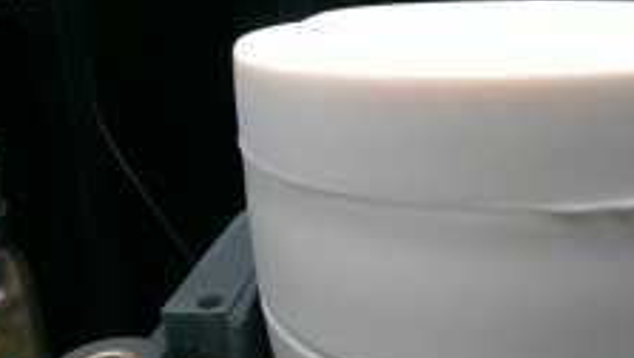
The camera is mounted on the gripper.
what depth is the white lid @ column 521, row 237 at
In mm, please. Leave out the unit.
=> 51
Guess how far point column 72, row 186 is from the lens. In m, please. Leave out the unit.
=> 1.425
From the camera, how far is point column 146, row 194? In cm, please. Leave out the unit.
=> 151.5
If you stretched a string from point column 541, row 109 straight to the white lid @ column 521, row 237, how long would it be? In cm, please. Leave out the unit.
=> 1.1
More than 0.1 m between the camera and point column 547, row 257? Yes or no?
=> No.
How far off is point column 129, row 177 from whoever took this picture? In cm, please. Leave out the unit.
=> 148.1
